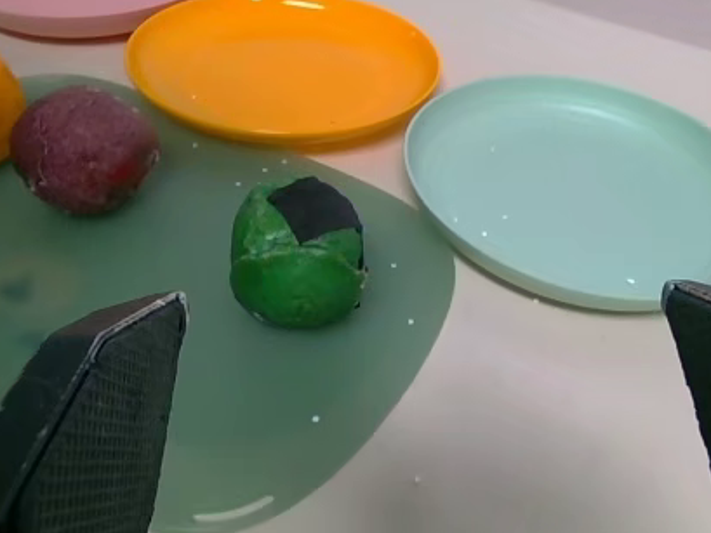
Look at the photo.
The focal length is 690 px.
I'd like to know which is nearer the camera: the surface at 425,289 or the surface at 544,143.
(A) the surface at 544,143
(B) the surface at 425,289
B
6 inches: is the surface at 421,381 farther than that from the camera?
(A) No
(B) Yes
B
Need depth of the surface at 677,221 from the camera.
(A) 133.9 inches
(B) 62.6 inches
(C) 13.7 inches
(D) 29.3 inches
C
